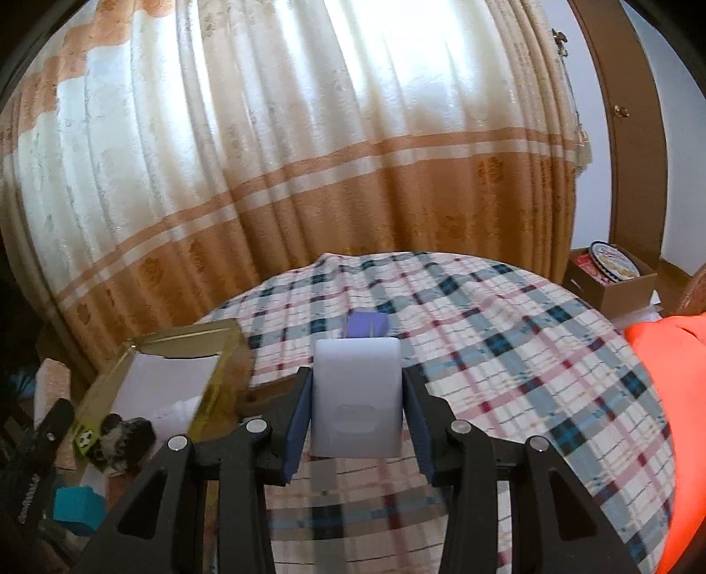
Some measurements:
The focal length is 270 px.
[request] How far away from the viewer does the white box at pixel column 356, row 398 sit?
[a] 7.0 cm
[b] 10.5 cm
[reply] b
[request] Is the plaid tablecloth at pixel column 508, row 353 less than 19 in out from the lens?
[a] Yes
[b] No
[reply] a
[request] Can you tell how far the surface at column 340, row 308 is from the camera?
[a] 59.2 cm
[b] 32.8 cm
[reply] b
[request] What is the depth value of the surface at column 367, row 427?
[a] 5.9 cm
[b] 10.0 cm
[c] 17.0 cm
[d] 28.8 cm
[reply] b
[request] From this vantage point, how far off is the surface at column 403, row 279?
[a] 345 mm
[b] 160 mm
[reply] a
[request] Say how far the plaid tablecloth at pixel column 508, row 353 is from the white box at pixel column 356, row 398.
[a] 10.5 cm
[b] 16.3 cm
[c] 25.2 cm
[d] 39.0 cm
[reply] b
